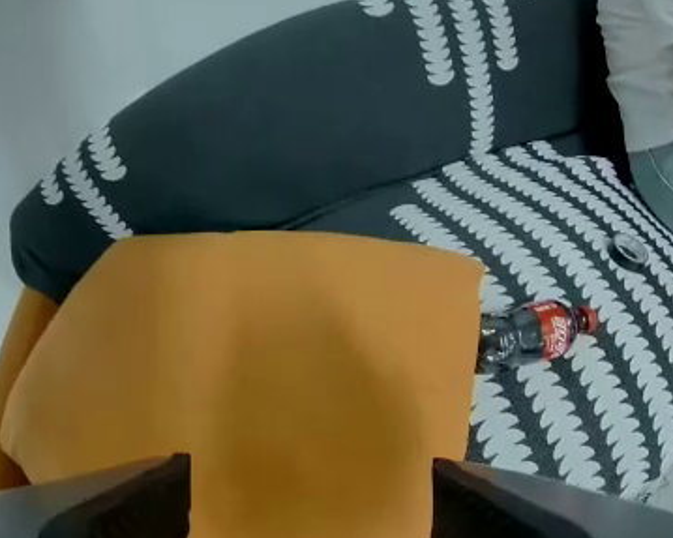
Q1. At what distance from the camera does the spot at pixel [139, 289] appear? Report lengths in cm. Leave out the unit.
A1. 29.7

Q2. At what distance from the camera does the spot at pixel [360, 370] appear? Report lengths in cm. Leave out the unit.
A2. 21.3

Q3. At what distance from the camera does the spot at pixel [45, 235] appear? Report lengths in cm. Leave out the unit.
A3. 38.0

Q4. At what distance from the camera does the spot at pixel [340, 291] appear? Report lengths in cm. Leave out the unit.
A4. 26.0

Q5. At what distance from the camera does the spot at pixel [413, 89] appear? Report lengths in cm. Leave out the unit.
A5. 42.8

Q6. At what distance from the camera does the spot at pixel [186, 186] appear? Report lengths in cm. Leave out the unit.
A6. 42.8

